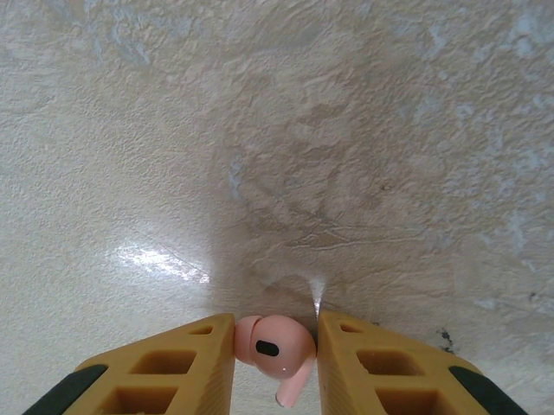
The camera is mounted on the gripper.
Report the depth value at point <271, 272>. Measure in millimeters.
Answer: I'd say 90 mm.
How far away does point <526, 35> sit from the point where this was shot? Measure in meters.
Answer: Approximately 0.062 m.
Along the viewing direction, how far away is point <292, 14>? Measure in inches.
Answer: Estimated at 2.7 in.
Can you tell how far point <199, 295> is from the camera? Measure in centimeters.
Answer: It's about 9.7 cm away.
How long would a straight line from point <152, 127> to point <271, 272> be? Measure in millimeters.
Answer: 47 mm
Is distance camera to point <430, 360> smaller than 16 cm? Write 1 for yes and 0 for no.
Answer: 1
